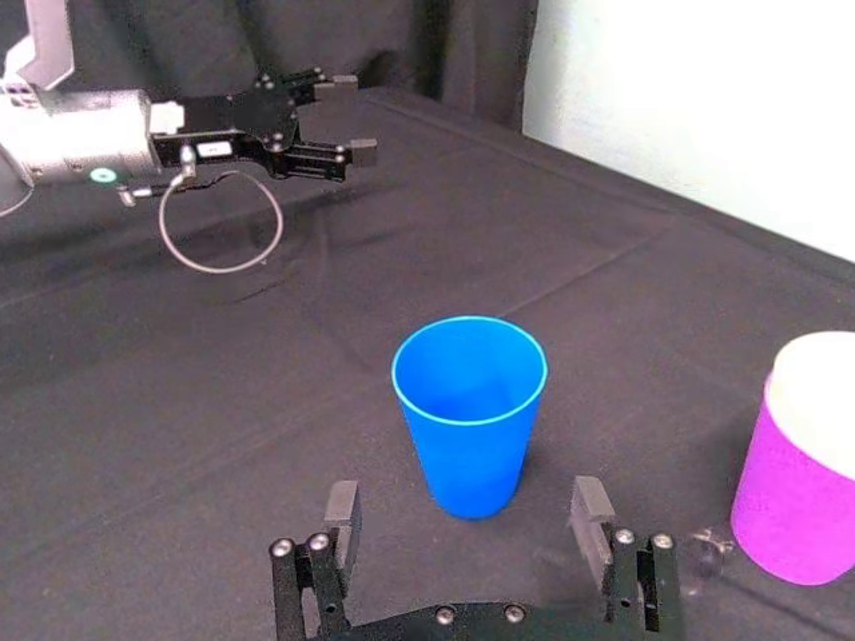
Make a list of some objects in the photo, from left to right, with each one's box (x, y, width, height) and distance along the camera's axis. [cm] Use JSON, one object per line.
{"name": "blue plastic cup", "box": [391, 316, 157, 202], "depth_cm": 26.3}
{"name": "purple cup", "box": [731, 333, 124, 252], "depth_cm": 19.1}

